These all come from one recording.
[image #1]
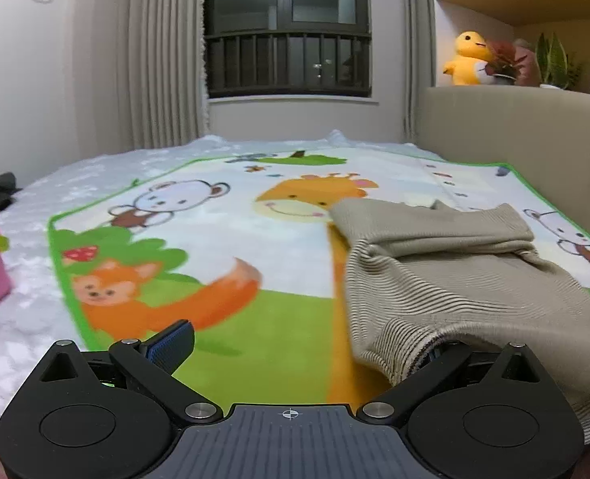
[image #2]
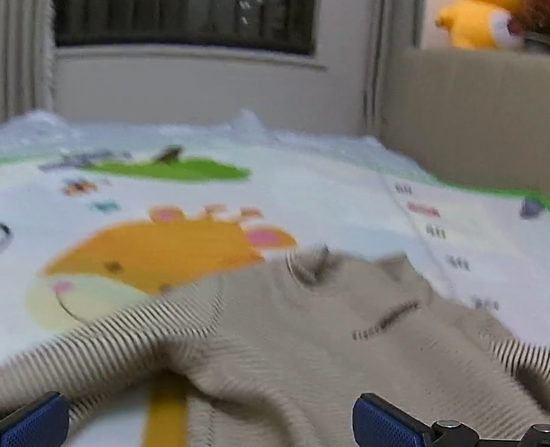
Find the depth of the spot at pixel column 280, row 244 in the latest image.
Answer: 0.469 metres
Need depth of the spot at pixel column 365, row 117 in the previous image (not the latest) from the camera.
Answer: 2.178 metres
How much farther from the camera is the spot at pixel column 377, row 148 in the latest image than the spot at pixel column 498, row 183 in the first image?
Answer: 0.508 metres
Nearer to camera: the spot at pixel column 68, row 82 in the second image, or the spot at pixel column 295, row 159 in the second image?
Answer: The spot at pixel column 295, row 159 in the second image
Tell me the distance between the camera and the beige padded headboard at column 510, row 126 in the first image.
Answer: 0.719 metres
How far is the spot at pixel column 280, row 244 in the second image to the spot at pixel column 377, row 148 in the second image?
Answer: 0.831 metres
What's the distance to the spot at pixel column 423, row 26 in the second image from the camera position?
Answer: 1.316 metres
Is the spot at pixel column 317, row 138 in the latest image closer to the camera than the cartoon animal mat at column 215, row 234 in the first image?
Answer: No
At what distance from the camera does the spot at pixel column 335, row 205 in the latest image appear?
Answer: 0.641 metres
